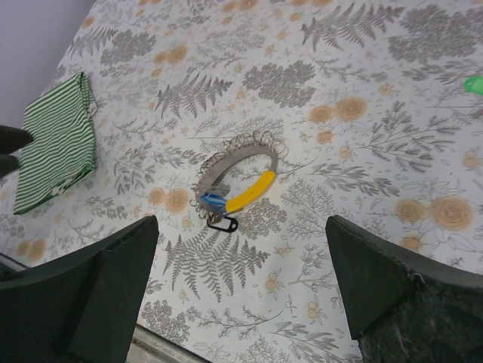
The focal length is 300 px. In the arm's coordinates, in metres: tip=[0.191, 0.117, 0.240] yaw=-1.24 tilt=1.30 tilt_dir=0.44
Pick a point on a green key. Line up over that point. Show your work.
Green key: pixel (470, 85)
Spot straight below the gripper: (314, 273)
Offset right in the image ≈ 0.213 m
Offset up in the image ≈ 0.220 m
Image right, in the arm's axes = (cos(yaw), sin(yaw)) = (cos(-1.24), sin(-1.24)) = (0.325, -0.946)
Image up, in the arm's axes = (-sin(yaw), cos(yaw)) = (0.946, 0.325)
Move = offset right × image right + offset up × image up = 0.213 × (0.325, -0.946) + 0.220 × (0.946, 0.325) = (0.277, -0.130) m
Goal = tip + move = (0.191, 0.117) + (0.277, -0.130) = (0.468, -0.013) m
Length of the move = √(0.277² + (-0.130)²) = 0.306 m
Lined up to begin with (within 0.02 m)? 0.306 ≥ 0.02, so no
